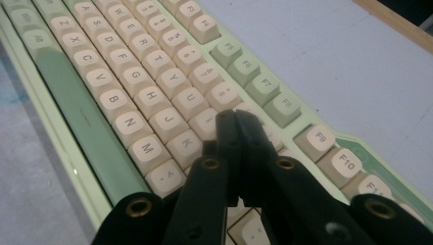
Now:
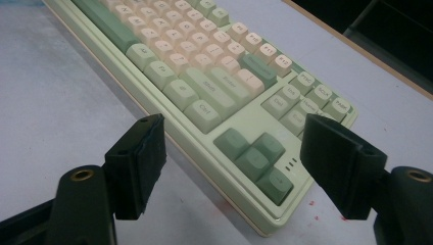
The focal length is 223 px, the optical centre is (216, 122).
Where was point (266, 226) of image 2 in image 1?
out of view
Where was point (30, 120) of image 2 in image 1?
out of view
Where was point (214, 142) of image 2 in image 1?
out of view
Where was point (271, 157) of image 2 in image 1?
out of view
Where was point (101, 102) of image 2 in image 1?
out of view
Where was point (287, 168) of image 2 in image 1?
out of view
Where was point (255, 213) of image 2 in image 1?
out of view
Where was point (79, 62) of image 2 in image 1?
[63, 215]
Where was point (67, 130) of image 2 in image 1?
out of view
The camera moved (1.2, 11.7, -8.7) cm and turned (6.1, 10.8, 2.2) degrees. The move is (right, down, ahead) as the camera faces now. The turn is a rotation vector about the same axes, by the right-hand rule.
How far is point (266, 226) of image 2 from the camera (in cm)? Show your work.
Same point in image 1: out of view, so can't triangulate
Estimated depth ≈ 13.3 cm
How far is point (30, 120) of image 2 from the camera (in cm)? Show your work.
Same point in image 1: out of view, so can't triangulate
Estimated depth ≈ 14.3 cm
